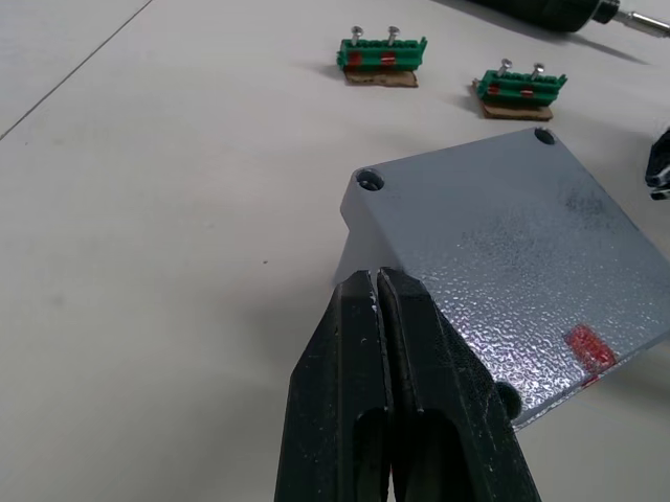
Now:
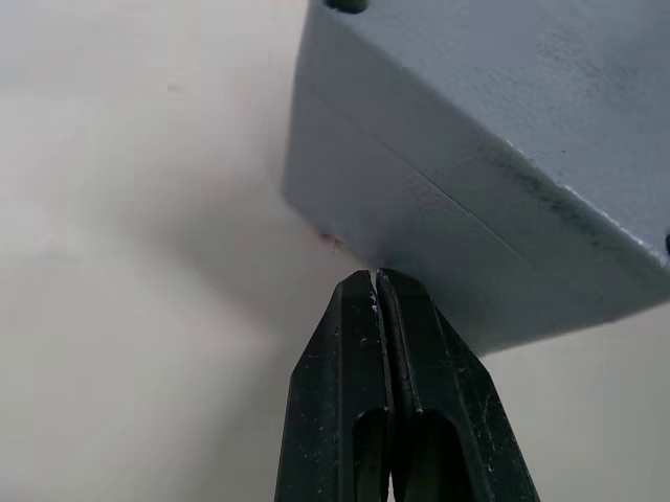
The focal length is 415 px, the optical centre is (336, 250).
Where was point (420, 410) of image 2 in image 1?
on the gripper
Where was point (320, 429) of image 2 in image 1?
on the gripper
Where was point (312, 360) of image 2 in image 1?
on the gripper
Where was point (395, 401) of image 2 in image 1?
on the gripper
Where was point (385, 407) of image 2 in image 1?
on the gripper
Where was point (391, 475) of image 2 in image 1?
on the gripper
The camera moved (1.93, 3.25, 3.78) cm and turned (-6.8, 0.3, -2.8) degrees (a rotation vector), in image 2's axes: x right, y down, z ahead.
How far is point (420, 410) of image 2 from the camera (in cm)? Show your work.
Same point in image 1: it moves with the camera, so can't triangulate
Depth by eye ≈ 5.6 cm
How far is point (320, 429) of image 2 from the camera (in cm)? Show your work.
Same point in image 1: it moves with the camera, so can't triangulate
Depth by eye ≈ 5.5 cm
